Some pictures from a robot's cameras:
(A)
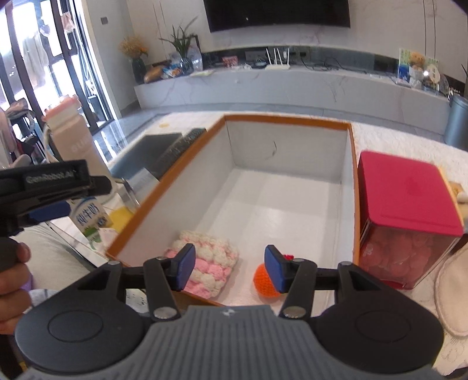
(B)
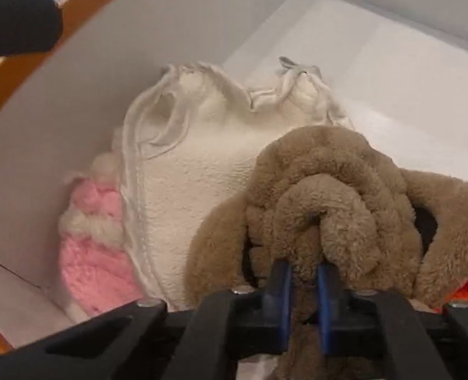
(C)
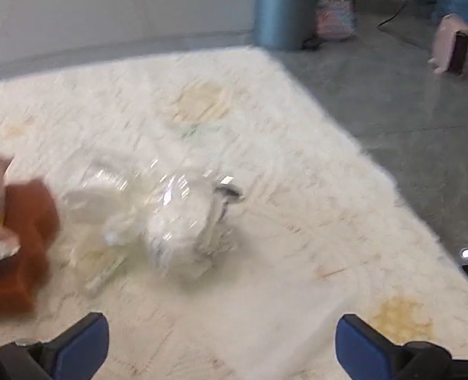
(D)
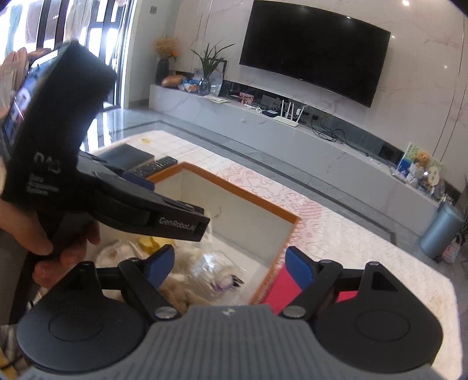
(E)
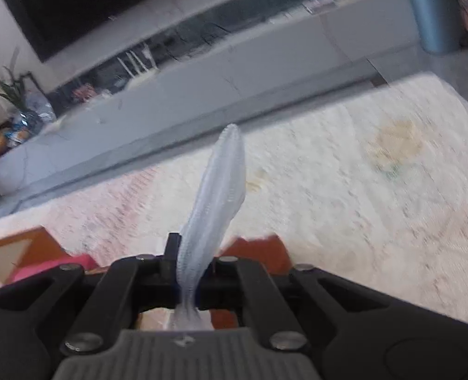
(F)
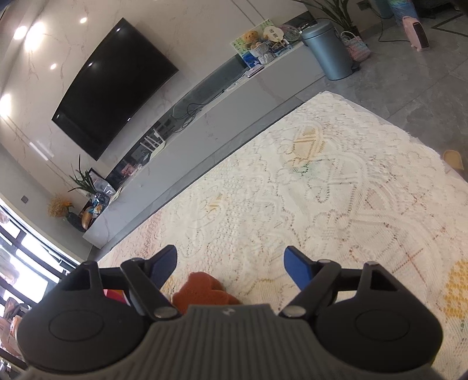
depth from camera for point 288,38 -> About 1272 millimetres.
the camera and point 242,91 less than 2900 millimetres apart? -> Yep.
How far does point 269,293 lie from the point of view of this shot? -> About 227 millimetres.
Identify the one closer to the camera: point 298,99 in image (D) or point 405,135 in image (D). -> Point 405,135 in image (D).
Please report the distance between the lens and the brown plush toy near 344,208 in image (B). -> About 122 millimetres.
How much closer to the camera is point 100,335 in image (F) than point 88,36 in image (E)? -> 1720 millimetres.
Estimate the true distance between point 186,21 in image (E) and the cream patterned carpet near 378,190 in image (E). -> About 1669 millimetres.
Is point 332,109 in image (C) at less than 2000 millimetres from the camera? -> Yep.
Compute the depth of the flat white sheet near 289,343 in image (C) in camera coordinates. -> About 258 millimetres.
